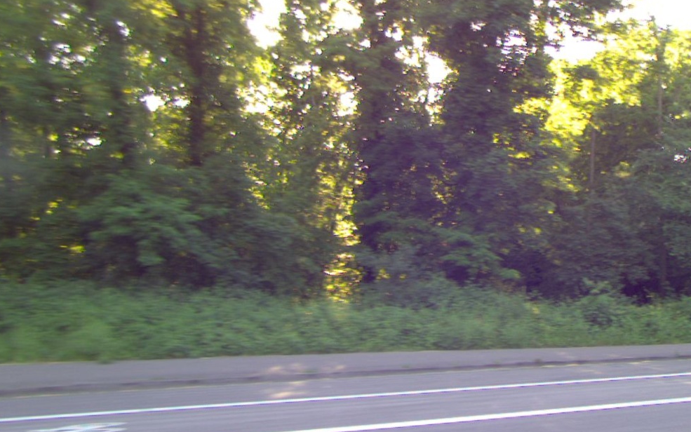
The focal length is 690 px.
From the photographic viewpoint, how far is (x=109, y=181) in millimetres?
19295

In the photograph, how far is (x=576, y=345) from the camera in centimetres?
1667

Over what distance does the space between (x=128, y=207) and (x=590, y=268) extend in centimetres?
1388

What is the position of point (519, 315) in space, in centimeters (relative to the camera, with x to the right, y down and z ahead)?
(487, 267, 1874)

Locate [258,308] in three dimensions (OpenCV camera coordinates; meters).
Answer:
(-2.01, 2.13, 16.79)

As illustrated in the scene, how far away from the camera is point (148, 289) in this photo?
1885 cm

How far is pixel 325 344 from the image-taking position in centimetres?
1623

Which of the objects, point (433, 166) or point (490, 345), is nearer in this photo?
point (490, 345)

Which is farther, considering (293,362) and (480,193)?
(480,193)

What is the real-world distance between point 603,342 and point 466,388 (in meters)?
8.83

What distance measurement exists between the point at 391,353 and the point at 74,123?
36.7 feet

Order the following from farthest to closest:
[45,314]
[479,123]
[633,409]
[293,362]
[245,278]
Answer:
[479,123]
[245,278]
[45,314]
[293,362]
[633,409]

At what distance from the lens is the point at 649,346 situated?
52.2 ft

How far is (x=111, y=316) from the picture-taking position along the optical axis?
16.0 metres

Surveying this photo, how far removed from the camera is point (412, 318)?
17.6 metres

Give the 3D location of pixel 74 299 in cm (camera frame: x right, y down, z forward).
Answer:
(-619, 191, 1719)

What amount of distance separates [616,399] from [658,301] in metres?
16.1

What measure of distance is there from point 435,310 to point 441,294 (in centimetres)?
95

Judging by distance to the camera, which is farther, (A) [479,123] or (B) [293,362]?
(A) [479,123]

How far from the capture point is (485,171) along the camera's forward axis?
68.7 ft

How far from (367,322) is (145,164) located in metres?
6.85

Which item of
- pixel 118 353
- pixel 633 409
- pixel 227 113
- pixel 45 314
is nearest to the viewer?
pixel 633 409

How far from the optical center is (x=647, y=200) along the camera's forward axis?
71.9 feet
